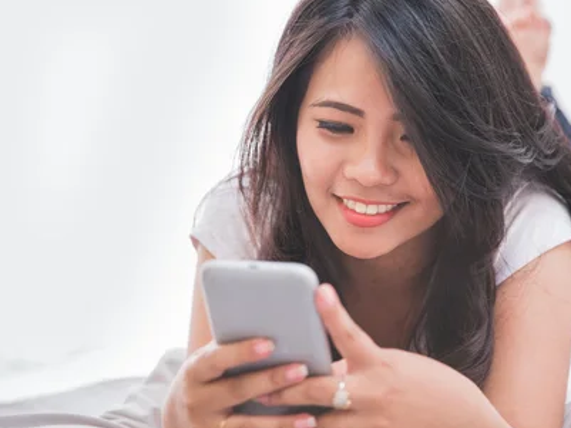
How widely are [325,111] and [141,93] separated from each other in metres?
1.75

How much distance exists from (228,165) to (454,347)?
1866mm

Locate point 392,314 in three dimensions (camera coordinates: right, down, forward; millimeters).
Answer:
(158, 150, 1547)

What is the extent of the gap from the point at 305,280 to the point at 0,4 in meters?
1.89

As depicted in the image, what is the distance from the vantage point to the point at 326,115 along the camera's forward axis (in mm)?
1224

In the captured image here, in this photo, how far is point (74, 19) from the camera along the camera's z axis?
2708mm

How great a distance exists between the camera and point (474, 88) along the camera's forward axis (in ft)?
4.10

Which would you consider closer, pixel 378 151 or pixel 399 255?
pixel 378 151

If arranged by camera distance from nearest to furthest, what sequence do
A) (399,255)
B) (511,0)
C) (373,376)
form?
(373,376), (399,255), (511,0)

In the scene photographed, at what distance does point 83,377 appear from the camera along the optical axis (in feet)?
8.87

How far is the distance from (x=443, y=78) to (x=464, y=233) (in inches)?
9.7

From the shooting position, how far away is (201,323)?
1.42 meters

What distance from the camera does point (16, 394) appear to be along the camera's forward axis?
2494mm

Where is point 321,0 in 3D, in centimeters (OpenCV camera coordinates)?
(5, -27, 133)

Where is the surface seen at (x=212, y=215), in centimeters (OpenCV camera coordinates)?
(-11, 0, 152)

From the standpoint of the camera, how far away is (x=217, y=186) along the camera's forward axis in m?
1.57

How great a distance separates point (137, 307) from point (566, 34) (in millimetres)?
1860

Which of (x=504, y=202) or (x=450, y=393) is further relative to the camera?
(x=504, y=202)

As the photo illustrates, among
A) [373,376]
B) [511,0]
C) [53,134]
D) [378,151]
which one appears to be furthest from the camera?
[53,134]

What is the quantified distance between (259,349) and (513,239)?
585 millimetres

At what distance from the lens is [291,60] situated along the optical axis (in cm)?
130

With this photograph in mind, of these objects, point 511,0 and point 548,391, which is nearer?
point 548,391

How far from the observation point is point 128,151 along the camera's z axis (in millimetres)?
2912
